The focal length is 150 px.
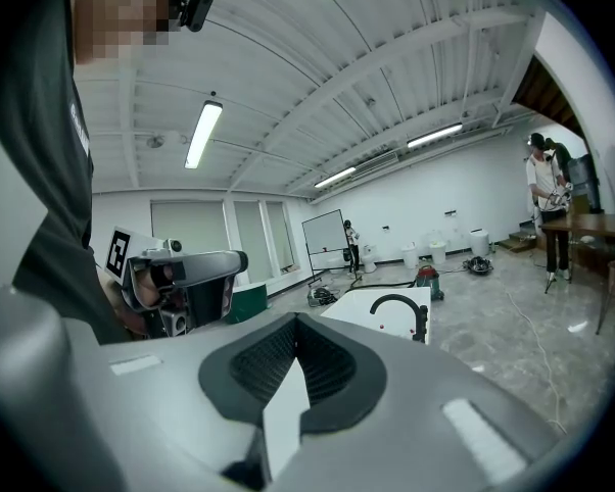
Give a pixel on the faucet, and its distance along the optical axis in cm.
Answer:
[421,318], 49.4 cm

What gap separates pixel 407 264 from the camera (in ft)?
11.228

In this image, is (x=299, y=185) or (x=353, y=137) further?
(x=299, y=185)

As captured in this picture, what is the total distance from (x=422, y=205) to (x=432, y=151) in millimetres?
1439

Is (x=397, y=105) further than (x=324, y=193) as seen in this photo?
No

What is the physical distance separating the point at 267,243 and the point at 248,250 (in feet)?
1.961

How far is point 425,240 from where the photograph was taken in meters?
3.675

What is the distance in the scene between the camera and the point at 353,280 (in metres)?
3.767

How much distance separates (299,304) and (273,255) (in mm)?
1698

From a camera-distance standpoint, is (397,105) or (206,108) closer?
(206,108)

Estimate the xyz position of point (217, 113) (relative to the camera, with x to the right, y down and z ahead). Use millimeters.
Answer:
(-921, -1350, 1109)

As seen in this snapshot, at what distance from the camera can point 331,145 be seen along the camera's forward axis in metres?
2.791

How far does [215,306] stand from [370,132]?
3542 millimetres

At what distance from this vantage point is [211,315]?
182 mm

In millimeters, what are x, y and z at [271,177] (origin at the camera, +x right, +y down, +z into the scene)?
(-920, -1757, 3630)

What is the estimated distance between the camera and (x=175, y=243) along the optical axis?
0.179 m

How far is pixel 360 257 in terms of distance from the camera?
4739 mm

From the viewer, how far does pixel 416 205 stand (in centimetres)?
368.3
